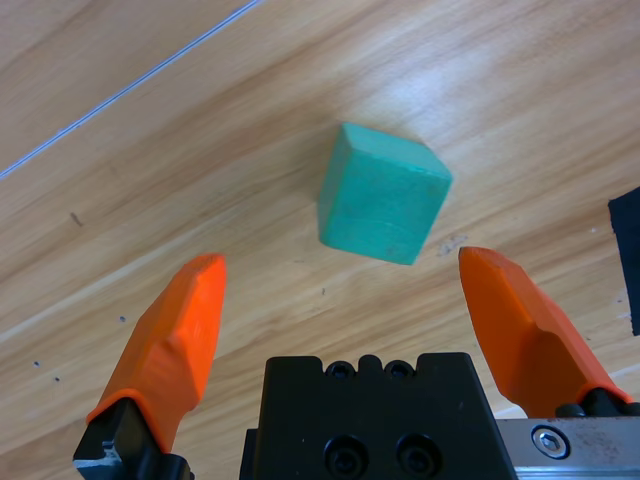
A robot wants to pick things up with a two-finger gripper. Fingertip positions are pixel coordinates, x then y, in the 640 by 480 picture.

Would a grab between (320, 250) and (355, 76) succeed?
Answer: Yes

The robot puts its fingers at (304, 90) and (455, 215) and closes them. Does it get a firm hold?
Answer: Yes

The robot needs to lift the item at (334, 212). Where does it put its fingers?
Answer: [[340, 259], [441, 96]]

